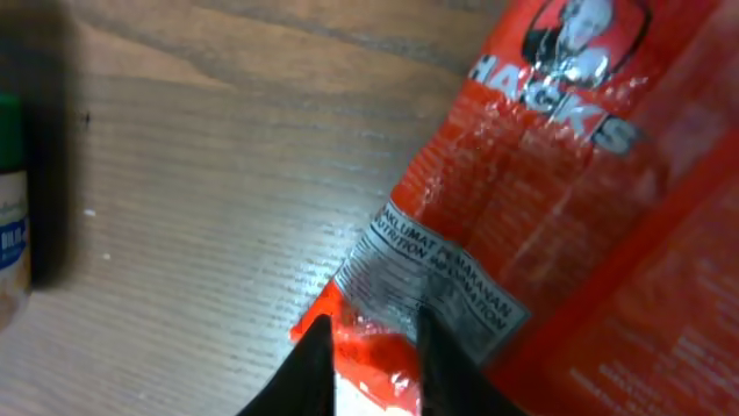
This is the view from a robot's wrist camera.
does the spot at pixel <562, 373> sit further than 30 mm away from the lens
yes

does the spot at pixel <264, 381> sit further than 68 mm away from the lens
yes

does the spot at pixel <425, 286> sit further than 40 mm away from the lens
yes

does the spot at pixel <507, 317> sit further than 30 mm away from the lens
yes

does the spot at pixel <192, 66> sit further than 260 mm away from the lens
no

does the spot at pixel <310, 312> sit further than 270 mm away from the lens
no

